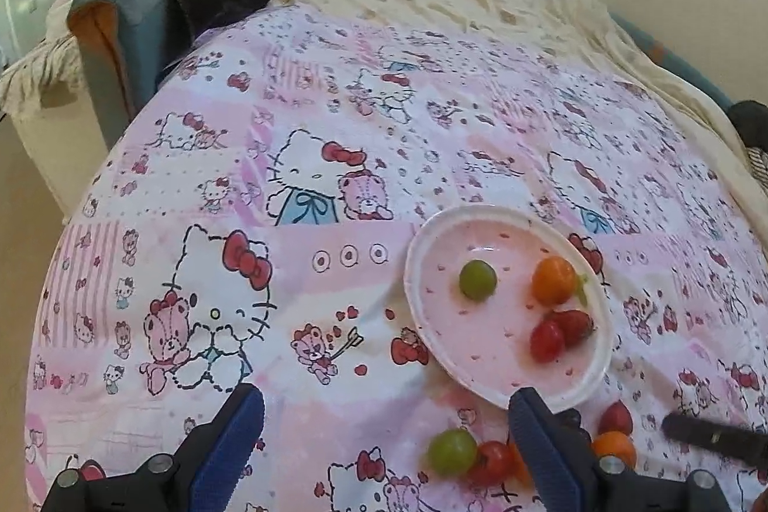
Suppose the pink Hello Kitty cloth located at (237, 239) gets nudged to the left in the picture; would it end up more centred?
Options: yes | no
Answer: no
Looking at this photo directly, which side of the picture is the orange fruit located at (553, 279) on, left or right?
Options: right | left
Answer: right
